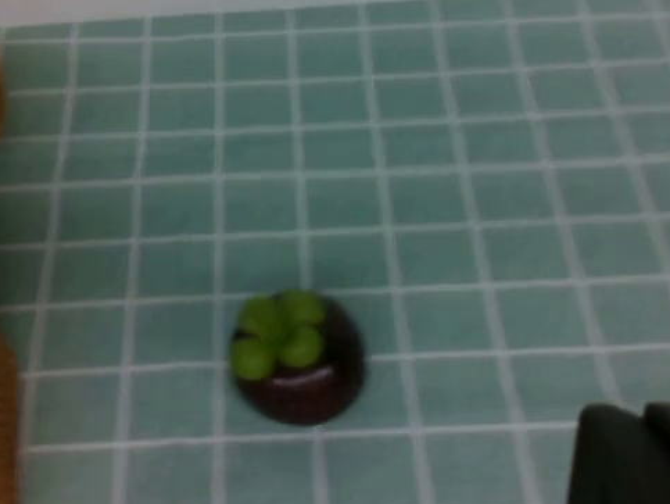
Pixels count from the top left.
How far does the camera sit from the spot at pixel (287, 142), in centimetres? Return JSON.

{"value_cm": 51.4}

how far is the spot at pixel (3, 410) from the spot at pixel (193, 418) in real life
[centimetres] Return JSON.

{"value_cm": 9.1}

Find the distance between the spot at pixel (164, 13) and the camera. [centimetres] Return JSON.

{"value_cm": 57.6}

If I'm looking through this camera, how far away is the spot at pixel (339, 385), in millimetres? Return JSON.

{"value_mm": 391}

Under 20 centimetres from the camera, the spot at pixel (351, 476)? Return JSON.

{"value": false}

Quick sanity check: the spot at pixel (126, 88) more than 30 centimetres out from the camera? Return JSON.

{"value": true}

